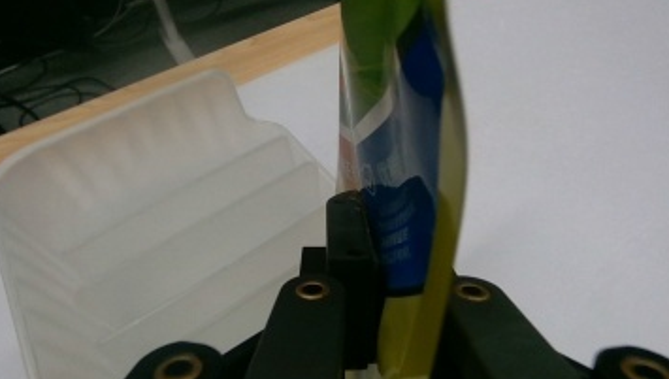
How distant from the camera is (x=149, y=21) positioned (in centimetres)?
167.2

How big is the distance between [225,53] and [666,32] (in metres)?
0.42

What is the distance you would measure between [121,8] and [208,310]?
180.0cm

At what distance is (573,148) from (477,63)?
114 mm

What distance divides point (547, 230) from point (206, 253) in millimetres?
208

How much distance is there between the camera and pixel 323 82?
355 millimetres

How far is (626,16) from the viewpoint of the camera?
40.1 cm

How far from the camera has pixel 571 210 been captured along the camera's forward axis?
265mm

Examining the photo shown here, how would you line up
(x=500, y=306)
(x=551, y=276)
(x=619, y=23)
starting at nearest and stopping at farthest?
(x=500, y=306) → (x=551, y=276) → (x=619, y=23)

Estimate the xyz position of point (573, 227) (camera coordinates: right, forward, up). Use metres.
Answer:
(0.150, 0.257, -0.024)

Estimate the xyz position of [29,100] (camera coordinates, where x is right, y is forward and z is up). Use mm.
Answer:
(-1052, 1395, 305)

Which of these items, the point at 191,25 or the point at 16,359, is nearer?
the point at 16,359

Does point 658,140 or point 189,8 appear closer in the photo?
point 658,140

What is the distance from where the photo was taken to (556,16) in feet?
1.33

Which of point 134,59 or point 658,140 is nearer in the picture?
point 658,140

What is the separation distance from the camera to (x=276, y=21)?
1.64m

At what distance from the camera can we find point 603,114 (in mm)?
319

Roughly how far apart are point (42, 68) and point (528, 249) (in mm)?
1805

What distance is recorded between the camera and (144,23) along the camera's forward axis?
5.449ft

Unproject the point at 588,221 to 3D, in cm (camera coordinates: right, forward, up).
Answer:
(16.1, 25.9, -2.0)

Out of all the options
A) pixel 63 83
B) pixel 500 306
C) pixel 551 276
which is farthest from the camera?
pixel 63 83

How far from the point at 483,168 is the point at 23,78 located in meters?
1.75

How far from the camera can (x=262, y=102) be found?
34.1 centimetres
